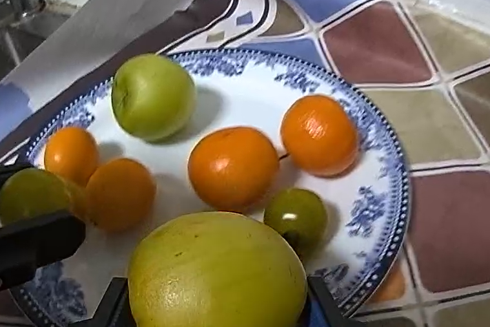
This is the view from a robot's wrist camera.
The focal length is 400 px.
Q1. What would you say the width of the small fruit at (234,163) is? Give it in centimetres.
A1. 4.1 centimetres.

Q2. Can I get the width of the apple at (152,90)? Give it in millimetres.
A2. 49 millimetres.

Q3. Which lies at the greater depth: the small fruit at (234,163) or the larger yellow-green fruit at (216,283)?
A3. The small fruit.

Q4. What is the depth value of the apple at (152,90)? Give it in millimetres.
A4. 206 millimetres.

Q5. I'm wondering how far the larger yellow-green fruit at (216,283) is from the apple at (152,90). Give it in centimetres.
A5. 13.8 centimetres.

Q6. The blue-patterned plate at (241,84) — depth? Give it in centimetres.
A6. 25.5 centimetres.

